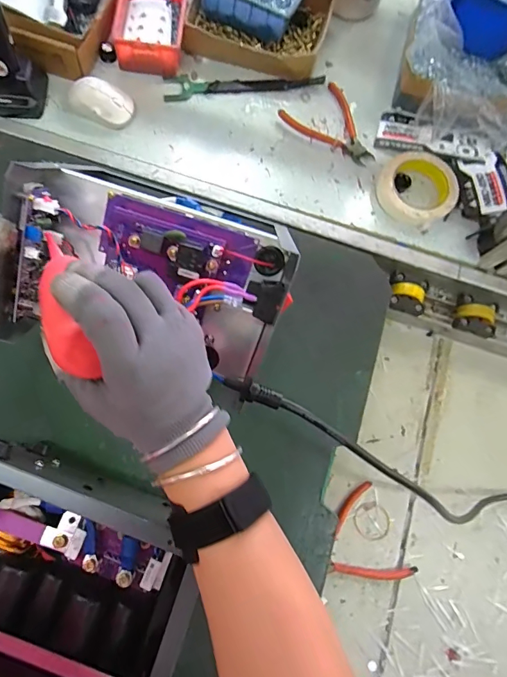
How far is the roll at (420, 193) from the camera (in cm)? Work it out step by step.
Edges: (374, 190), (459, 190)
Real span across the line of sight ~ 12.1 cm
Span in the image = 459 - 374 = 85 px
Focal length ~ 410 px
Depth = focal length * real span / span in the image = 410 * 12.1 / 85 = 58.4 cm
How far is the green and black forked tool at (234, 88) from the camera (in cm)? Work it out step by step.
Edges: (167, 82), (325, 82)
Real span across the line of sight ~ 24.3 cm
Span in the image = 325 - 167 = 158 px
Depth = focal length * real span / span in the image = 410 * 24.3 / 158 = 63.1 cm
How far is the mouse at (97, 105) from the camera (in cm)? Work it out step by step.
Edges: (70, 87), (134, 116)
Real span across the line of sight ~ 10.2 cm
Span in the image = sqrt((134 - 70)**2 + (116 - 87)**2) = 70 px
Depth = focal length * real span / span in the image = 410 * 10.2 / 70 = 59.7 cm
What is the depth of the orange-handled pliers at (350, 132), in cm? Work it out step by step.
Edges: (330, 82), (373, 160)
Real span across the line of sight ~ 13.4 cm
Span in the image = sqrt((373 - 330)**2 + (160 - 82)**2) = 89 px
Depth = focal length * real span / span in the image = 410 * 13.4 / 89 = 61.7 cm
